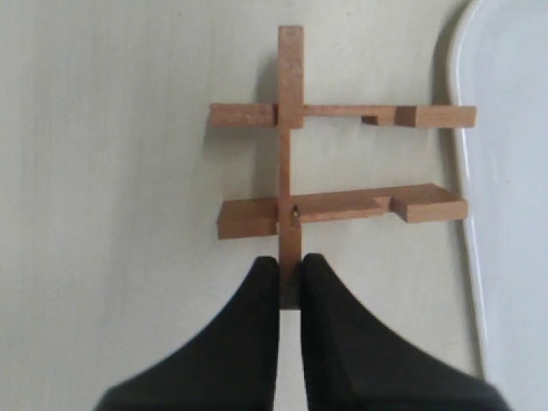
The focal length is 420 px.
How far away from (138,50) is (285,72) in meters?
0.050

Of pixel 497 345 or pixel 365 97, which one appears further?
pixel 497 345

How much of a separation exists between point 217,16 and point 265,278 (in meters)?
0.083

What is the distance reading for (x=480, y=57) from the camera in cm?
13.8

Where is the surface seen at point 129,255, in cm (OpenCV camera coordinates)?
(-4.9, 2.3, 14.5)

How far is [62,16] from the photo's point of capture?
12.9cm

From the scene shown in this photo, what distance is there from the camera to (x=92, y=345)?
15.1cm

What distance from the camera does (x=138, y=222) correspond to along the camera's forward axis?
0.470ft

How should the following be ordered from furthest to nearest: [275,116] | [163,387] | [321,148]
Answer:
[321,148]
[275,116]
[163,387]

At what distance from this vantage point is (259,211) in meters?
0.132

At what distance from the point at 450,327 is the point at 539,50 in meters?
0.101

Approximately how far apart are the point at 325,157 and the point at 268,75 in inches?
1.29

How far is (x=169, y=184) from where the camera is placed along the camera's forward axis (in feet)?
0.463

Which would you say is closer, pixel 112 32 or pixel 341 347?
pixel 341 347

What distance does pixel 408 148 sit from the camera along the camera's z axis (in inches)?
5.67

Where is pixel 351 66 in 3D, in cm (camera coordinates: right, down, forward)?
(2.5, -4.0, 13.7)

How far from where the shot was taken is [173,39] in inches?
5.20

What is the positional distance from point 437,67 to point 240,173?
0.241 ft

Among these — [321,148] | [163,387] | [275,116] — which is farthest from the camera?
[321,148]

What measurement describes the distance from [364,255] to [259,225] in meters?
0.046

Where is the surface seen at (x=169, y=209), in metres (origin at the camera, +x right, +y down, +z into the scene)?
(-0.035, 0.007, 0.143)

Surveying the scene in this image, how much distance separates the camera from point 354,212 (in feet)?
0.418

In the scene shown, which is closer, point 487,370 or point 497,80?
point 497,80
